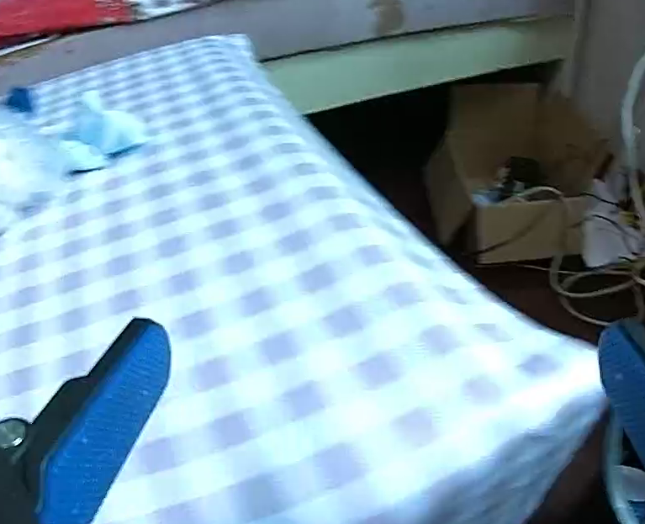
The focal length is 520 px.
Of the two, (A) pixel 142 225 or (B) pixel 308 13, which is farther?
(B) pixel 308 13

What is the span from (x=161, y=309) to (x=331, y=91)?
1.929ft

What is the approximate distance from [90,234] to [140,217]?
3.2 cm

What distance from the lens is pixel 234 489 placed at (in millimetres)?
161

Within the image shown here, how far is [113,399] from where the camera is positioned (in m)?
0.092

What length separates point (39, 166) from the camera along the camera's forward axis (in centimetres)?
28.5

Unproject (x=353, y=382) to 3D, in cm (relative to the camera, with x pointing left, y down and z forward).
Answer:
(-1.1, 4.5, 19.0)

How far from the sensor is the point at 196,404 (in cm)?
18.9

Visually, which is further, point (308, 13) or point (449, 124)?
point (449, 124)

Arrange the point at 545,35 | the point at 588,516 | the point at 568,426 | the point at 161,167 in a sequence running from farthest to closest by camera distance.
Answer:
the point at 545,35
the point at 588,516
the point at 161,167
the point at 568,426

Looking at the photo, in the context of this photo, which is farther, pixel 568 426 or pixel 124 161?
pixel 124 161

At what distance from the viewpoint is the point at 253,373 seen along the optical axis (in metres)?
0.198

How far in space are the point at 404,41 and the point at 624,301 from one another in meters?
0.553

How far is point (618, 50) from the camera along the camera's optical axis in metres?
0.810

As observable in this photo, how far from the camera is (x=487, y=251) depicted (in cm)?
80.9

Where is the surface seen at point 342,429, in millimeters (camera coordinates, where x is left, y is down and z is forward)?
(-6, 59, 175)

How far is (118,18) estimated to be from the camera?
0.543 meters

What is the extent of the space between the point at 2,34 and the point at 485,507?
0.670 m

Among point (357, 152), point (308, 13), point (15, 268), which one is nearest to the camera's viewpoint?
point (15, 268)

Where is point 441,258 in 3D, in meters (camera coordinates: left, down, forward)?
(-0.062, -0.001, 0.266)

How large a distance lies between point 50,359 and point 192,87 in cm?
29.1

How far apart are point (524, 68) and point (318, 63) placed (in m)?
0.491

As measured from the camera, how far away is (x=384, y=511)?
0.521 feet
